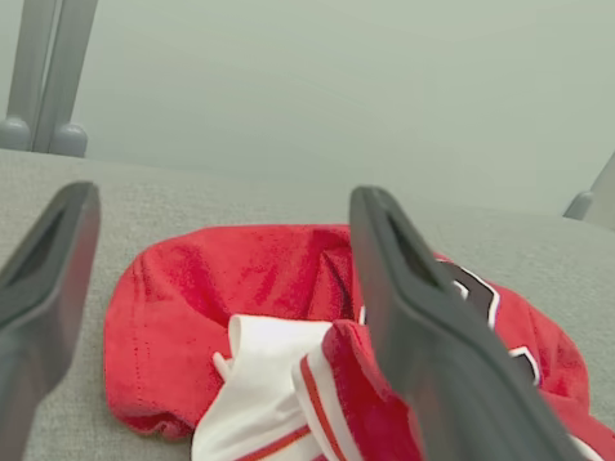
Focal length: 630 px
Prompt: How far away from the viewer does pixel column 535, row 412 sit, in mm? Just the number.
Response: 72

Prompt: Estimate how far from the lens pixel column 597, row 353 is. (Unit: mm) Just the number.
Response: 436

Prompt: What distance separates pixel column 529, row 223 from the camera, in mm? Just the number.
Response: 615

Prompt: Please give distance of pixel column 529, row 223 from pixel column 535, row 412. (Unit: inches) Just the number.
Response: 22.5

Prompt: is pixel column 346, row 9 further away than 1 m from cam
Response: No.

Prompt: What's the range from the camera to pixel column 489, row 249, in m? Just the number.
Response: 0.523

